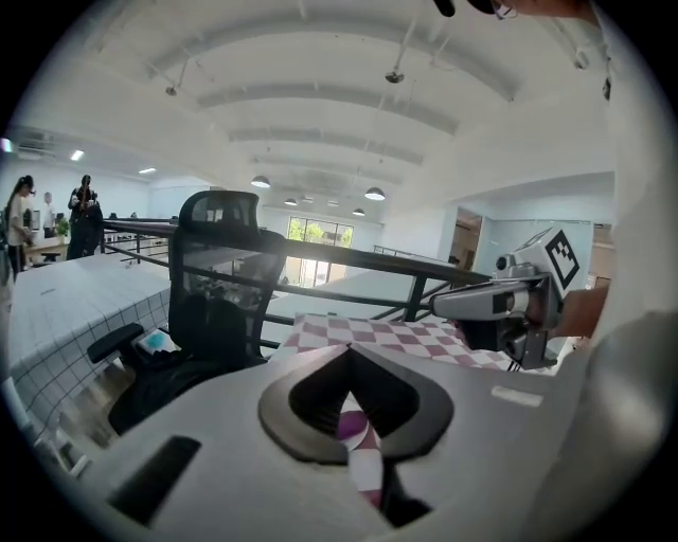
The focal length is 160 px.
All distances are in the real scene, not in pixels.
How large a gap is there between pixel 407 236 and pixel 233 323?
15.495ft

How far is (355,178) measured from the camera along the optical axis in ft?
16.070

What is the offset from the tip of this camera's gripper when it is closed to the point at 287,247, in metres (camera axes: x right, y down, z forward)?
(-0.207, -0.135, 0.443)

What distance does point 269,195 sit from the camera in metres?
5.683

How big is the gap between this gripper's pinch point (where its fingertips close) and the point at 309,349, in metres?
0.394

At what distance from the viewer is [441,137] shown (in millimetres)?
2448

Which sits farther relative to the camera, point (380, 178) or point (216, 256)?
point (380, 178)

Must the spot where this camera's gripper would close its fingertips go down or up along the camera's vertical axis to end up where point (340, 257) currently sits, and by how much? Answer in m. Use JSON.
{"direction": "up", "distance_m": 0.107}

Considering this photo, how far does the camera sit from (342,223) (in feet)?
19.439

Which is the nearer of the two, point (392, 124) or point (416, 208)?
point (392, 124)

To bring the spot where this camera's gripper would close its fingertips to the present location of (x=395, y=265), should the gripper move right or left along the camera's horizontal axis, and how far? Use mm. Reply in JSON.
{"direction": "right", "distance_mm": 234}

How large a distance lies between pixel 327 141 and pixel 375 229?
133.72 inches

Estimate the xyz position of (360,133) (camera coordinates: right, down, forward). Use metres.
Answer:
(0.404, -3.133, 3.009)

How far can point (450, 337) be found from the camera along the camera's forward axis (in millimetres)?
603

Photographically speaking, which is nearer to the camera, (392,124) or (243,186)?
(392,124)

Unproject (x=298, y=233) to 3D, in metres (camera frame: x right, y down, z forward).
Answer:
(-1.706, -1.397, 5.880)

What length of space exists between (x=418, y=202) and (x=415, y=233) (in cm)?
83.5

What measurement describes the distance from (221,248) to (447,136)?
416.3 centimetres

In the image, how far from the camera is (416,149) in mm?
3122

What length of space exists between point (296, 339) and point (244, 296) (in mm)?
238

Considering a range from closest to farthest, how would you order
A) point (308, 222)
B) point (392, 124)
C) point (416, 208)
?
point (392, 124), point (416, 208), point (308, 222)

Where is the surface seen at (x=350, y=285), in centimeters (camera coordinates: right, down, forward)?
(9.7, 21.0, 216.6)

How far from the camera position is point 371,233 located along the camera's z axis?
5.860m

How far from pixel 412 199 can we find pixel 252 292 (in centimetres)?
481.6

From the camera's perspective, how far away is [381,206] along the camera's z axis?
18.566 ft

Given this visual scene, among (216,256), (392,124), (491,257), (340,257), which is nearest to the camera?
(216,256)

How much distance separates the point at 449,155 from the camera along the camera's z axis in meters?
2.576
